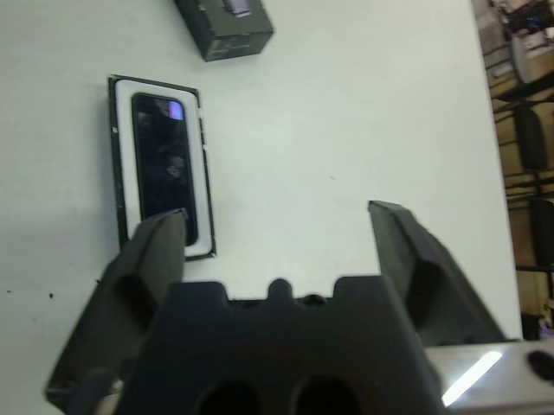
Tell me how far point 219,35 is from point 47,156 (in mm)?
128

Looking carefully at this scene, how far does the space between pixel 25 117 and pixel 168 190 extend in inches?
3.31

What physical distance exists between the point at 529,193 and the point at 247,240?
8.227 feet

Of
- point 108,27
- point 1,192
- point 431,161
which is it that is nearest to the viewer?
point 1,192

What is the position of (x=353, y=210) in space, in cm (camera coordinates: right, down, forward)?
(6.8, -1.1, 25.8)

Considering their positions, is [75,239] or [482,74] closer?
[75,239]

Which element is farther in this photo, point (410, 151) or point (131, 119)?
point (410, 151)

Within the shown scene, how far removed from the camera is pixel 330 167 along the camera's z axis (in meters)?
0.247

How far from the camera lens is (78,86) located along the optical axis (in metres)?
0.149

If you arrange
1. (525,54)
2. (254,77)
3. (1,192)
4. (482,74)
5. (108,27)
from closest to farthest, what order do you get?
(1,192), (108,27), (254,77), (482,74), (525,54)

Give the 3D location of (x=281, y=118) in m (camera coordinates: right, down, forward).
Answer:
(-0.004, -0.091, 0.224)

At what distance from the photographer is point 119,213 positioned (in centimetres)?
14.0

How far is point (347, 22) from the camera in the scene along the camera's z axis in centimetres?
28.4

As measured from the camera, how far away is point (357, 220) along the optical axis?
0.852 feet

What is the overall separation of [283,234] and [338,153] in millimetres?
105

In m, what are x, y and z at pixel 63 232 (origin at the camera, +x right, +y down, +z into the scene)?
(-0.121, 0.006, 0.139)

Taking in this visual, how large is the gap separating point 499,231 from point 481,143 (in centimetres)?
15.3

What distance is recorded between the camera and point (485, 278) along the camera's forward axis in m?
0.393

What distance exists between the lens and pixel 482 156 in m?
0.434

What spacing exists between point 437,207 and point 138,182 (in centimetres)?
34.7

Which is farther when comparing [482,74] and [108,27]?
[482,74]

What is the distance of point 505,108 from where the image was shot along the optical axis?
6.060ft

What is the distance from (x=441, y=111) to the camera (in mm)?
373
